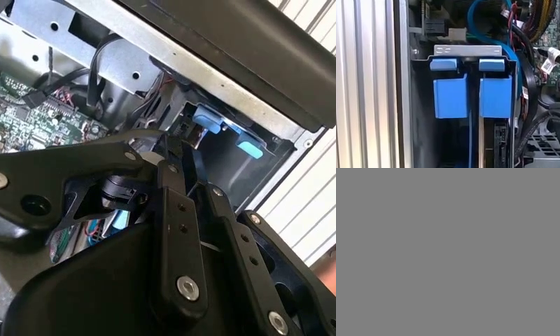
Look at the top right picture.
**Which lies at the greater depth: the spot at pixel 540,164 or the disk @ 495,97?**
The spot at pixel 540,164

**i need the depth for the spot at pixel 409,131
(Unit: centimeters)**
Approx. 16.2 cm

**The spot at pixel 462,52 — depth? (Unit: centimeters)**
Approx. 16.5 cm

